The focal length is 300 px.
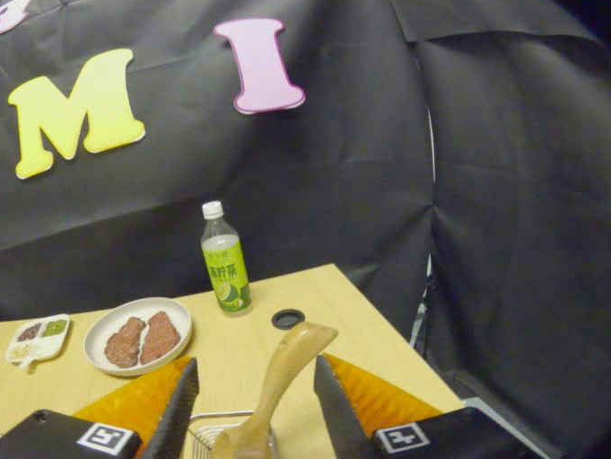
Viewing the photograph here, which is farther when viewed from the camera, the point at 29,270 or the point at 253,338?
the point at 29,270

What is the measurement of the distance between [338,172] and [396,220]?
23.4 cm

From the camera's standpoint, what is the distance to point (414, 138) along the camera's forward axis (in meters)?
0.738

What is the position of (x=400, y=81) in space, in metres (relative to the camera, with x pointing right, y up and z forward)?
(0.287, 0.469, 0.684)

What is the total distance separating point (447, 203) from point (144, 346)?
81.9 centimetres

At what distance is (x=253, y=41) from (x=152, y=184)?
46.6 centimetres

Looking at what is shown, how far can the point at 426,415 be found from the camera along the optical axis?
0.080 metres

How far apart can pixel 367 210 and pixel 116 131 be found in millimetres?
664

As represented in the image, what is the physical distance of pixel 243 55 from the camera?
0.557m

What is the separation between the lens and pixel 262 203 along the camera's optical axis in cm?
67.1

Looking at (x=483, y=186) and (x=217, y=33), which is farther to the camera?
(x=483, y=186)

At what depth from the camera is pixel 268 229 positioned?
2.278ft

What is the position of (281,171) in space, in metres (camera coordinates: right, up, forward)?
(-0.053, 0.156, 0.665)

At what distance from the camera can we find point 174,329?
408 millimetres

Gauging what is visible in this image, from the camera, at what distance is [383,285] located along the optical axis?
0.864 m

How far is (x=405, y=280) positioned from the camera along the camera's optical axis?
872 millimetres

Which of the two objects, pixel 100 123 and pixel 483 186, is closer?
pixel 100 123
